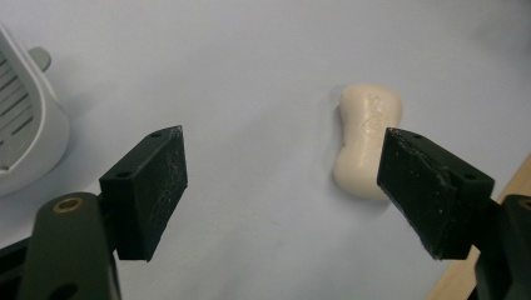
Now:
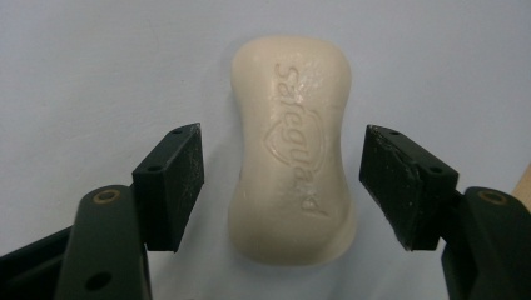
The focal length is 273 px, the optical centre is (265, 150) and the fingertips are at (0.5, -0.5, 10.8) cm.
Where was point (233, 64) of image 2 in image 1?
[343, 93]
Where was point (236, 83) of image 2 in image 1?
[343, 101]
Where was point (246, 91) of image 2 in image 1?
[351, 104]
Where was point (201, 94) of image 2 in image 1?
[318, 107]
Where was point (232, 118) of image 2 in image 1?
[334, 122]
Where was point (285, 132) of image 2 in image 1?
[372, 124]
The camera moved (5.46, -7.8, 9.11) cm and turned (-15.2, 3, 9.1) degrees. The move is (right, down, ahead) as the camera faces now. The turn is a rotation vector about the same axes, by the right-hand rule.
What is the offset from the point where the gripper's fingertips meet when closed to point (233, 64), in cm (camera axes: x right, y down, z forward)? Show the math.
Same point in image 1: (343, 93)
Lens distortion: small
Corrected for the turn = (343, 93) rotated by (15.2, -3, -9.1) degrees = (318, 0)
Shift in x = 318 − 233 = 85 px
Pixels from centre = 318 − 265 = 53 px
Depth = (focal length × move right − pixels from centre × move ahead) ÷ shift = (273 × 5.46 − 53 × 9.11) ÷ 85 = (1490.58 − 482.83) ÷ 85 = 1007.75 ÷ 85 = 11.9 cm
Right of the camera = (x − centre x) × depth ÷ focal length = (233 − 265) × 11.9 ÷ 273 = -1.4 cm
Down from the camera = (y − centre y) × depth ÷ focal length = (64 − 150) × 11.9 ÷ 273 = -3.7 cm
From the fingertips = (right, down, depth) − fingertips = (-1.4, -3.7, 11.9) − (0.5, -0.5, 10.8) = (-1.9, -3.2, 1.1) cm
Is that point where the fingertips would close? no
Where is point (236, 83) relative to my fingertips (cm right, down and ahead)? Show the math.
Same point in image 1: (343, 101)
Lens distortion: small
Corrected for the turn = (343, 101) rotated by (15.2, -3, -9.1) degrees = (319, 10)
Shift in x = 319 − 236 = 83 px
Pixels from centre = 319 − 265 = 54 px
Depth = (focal length × move right − pixels from centre × move ahead) ÷ shift = (273 × 5.46 − 54 × 9.11) ÷ 83 = (1490.58 − 491.94) ÷ 83 = 998.64 ÷ 83 = 12.0 cm
Right of the camera = (x − centre x) × depth ÷ focal length = (236 − 265) × 12.0 ÷ 273 = -1.3 cm
Down from the camera = (y − centre y) × depth ÷ focal length = (83 − 150) × 12.0 ÷ 273 = -2.9 cm
From the fingertips = (right, down, depth) − fingertips = (-1.3, -2.9, 12.0) − (0.5, -0.5, 10.8) = (-1.8, -2.4, 1.2) cm
Is that point where the fingertips would close? no
